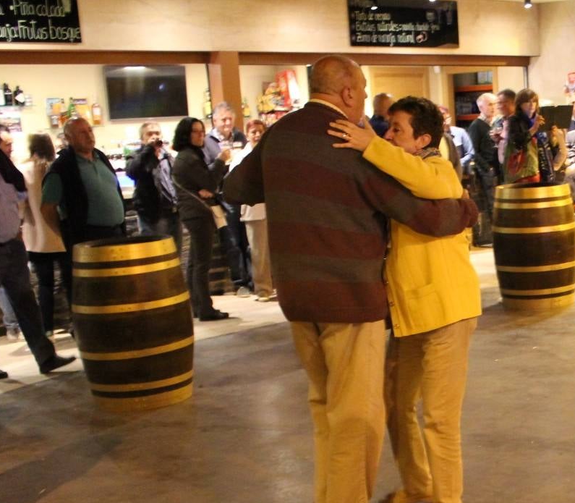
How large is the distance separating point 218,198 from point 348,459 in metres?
4.64

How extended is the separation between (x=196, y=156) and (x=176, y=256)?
2437mm

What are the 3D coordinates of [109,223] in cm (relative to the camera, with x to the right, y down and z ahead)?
(-124, -19, 645)

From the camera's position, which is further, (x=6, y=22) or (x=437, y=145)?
(x=6, y=22)

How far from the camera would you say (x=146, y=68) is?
9792 mm

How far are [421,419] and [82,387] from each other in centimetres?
227

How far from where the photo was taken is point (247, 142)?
8824mm

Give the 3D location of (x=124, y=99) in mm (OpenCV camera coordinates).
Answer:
(-1771, -1645, 10052)

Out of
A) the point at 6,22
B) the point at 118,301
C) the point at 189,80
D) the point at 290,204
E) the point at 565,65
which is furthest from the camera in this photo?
the point at 565,65

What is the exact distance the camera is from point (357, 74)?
3.16m

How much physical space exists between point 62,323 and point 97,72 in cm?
297

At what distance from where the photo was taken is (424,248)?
127 inches

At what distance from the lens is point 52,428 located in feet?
16.5

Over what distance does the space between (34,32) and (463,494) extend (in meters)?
5.79

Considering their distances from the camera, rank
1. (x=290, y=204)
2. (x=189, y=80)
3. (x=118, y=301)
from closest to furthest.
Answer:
1. (x=290, y=204)
2. (x=118, y=301)
3. (x=189, y=80)

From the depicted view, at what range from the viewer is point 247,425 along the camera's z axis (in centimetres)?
478

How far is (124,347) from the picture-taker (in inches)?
198

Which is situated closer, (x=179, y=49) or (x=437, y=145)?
(x=437, y=145)

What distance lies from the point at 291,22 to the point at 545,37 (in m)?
4.22

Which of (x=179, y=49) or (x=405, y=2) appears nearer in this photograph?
(x=179, y=49)

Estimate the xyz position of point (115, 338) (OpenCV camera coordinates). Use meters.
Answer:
(-0.93, 0.47, 5.02)

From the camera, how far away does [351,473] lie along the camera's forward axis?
10.4 ft

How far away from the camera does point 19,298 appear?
6116 mm
